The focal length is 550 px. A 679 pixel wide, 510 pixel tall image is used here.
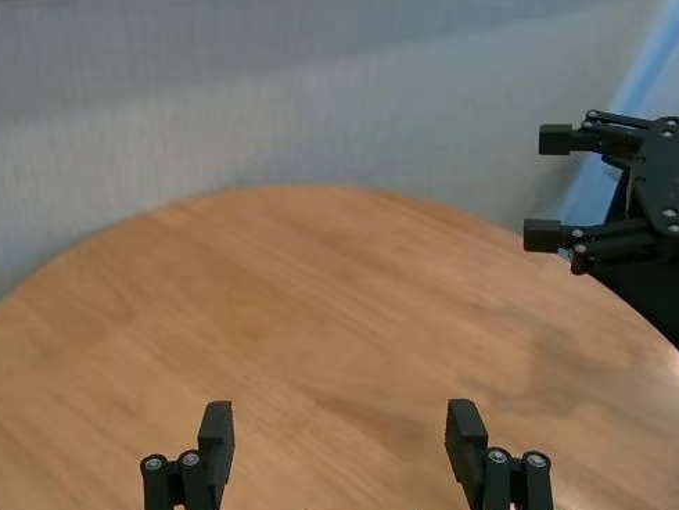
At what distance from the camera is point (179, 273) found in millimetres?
477

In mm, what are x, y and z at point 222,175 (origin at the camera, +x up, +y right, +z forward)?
(86, -127, 587)

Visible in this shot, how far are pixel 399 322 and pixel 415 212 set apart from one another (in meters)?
0.167

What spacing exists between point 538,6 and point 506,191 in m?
0.390

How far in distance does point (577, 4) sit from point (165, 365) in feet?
2.854

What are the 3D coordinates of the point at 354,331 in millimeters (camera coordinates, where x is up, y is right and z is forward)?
(-64, 12, 450)

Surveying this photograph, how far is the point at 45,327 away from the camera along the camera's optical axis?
0.412 metres

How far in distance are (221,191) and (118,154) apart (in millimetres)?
124

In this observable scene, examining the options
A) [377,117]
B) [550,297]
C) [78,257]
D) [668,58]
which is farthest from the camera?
[668,58]

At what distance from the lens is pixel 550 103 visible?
104.6 centimetres

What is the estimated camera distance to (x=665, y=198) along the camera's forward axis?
0.905 ft

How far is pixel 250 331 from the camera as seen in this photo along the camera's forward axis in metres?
0.436

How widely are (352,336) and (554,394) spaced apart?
0.162m

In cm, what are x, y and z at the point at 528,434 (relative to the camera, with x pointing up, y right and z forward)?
(-12.9, 13.5, 39.2)

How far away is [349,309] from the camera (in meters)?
0.468

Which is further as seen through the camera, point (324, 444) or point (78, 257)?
point (78, 257)

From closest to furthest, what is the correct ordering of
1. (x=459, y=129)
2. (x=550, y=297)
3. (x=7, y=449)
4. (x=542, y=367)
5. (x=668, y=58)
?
(x=7, y=449)
(x=542, y=367)
(x=550, y=297)
(x=459, y=129)
(x=668, y=58)

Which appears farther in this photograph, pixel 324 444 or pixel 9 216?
pixel 9 216

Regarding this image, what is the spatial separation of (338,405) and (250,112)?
324 mm

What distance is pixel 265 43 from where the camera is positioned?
0.534 metres

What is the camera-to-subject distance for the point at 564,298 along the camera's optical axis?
51.2cm

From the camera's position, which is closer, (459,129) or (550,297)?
(550,297)

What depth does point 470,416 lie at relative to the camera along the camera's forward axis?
16.5 cm
